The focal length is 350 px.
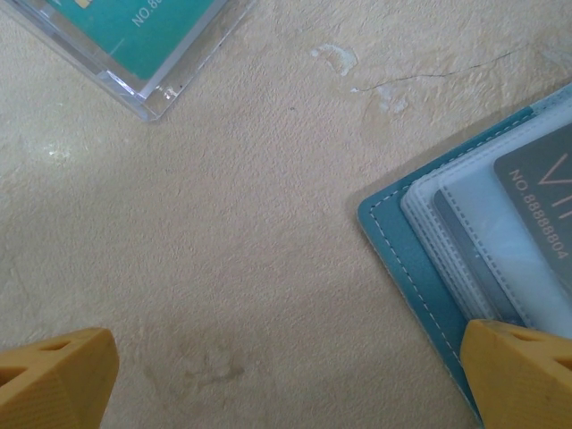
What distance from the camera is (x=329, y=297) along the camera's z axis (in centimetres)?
10.4

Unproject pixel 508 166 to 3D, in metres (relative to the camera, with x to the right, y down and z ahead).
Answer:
(0.062, -0.012, 0.094)

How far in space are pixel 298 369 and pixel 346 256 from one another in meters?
0.036

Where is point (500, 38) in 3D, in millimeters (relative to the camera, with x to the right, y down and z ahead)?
(69, -54, 108)

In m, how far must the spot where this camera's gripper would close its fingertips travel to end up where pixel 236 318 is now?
0.020

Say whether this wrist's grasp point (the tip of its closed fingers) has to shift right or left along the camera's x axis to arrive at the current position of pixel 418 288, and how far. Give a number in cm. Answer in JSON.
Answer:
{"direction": "right", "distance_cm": 3.8}

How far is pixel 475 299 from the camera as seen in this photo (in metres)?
0.092

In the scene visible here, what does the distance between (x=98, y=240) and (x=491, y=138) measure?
126mm

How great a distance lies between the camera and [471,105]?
0.106 meters

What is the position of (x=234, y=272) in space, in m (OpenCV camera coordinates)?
(-0.015, 0.019, 0.108)

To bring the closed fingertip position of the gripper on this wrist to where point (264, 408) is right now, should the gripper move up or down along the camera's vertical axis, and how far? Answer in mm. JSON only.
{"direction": "down", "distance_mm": 24}

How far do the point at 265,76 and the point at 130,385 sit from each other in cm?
10.8

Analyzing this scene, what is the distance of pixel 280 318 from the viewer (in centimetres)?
10.5

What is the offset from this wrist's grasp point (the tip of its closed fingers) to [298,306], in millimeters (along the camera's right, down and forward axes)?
(4, -6, 11)

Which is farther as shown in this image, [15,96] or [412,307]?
[15,96]

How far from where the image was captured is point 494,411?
81 mm

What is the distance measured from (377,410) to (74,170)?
124 millimetres

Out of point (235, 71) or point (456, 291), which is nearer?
point (456, 291)

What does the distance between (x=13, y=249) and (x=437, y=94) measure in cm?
15.0

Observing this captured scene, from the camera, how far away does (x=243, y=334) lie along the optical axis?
10.5cm

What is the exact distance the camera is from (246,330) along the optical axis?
0.105 meters

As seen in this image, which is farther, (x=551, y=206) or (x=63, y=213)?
(x=63, y=213)

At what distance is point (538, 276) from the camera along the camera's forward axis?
0.089 metres

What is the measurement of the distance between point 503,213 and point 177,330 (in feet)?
0.328

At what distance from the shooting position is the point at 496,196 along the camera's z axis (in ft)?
0.306
